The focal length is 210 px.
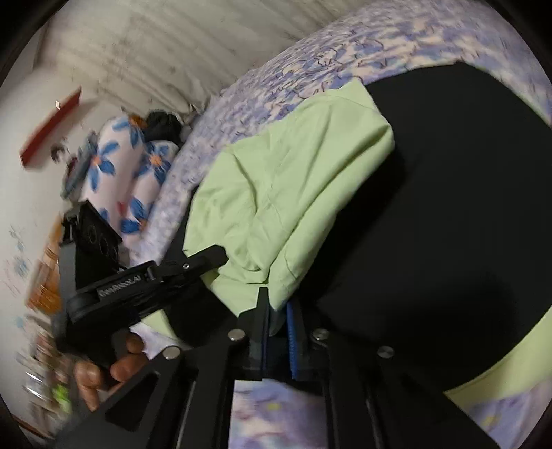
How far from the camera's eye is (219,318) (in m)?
0.189

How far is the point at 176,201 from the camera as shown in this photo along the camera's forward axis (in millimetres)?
574

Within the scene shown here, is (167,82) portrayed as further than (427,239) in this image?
Yes

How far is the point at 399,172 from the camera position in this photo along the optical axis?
0.411 feet

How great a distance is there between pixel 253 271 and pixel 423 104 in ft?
0.674

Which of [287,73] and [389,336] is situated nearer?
[389,336]

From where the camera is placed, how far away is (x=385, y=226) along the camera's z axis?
120 millimetres

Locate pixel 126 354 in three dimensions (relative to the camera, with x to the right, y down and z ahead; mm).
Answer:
(-127, 98, 123)

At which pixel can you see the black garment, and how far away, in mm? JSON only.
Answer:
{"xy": [448, 214], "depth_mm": 91}

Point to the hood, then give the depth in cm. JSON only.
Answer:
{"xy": [293, 180], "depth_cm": 12.6}

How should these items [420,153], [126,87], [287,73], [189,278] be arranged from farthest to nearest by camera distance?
[126,87] → [287,73] → [189,278] → [420,153]

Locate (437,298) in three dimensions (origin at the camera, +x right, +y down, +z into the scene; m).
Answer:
(0.082, 0.031, 0.082)

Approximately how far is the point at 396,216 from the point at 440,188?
0.116 ft

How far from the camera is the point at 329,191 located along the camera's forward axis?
110mm

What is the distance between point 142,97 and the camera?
1.011 meters

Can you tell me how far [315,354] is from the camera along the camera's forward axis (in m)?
0.072

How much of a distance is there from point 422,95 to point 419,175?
10.3 cm

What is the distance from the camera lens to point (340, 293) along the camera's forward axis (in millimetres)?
123

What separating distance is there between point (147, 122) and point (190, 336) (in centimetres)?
129.0
